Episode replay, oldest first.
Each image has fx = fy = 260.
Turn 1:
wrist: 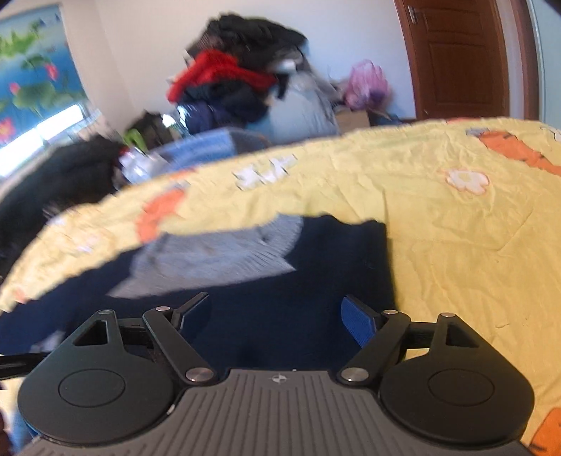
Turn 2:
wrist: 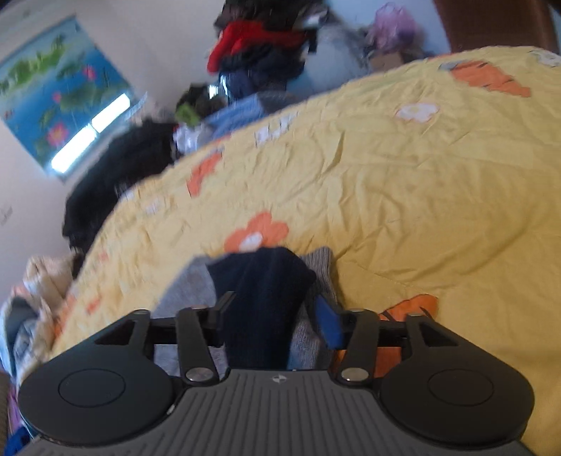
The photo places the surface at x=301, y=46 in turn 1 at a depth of sixty-six inches.
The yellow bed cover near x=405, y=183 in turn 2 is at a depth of nine inches.
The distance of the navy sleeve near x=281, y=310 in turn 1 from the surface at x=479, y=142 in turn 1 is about fifteen inches.
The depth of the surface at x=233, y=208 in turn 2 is sixteen inches.
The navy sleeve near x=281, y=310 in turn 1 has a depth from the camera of seven inches.
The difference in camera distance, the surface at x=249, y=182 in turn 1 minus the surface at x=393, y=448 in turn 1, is fourteen inches.
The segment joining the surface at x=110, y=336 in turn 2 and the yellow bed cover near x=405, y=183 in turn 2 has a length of ten inches.
